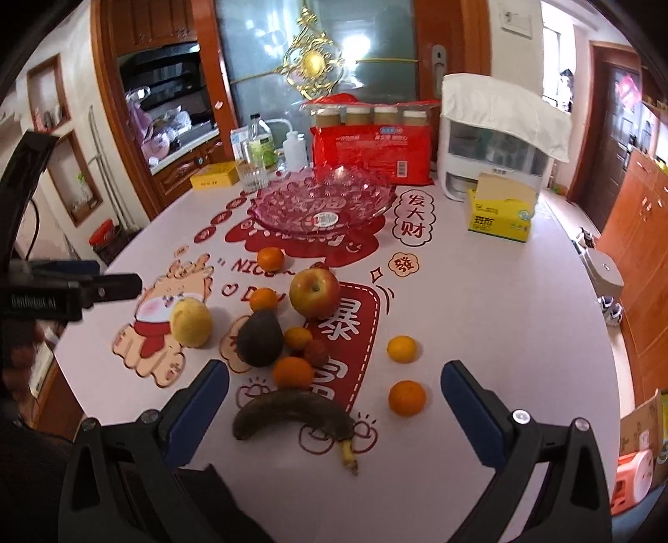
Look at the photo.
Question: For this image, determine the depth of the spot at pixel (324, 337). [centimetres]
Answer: 32.4

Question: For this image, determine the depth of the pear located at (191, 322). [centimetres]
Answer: 29.5

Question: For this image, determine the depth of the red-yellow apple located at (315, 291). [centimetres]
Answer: 31.6

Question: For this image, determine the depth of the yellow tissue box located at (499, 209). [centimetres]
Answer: 39.5

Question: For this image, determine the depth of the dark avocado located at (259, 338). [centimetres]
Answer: 27.6

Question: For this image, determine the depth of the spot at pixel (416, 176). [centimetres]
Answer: 55.2

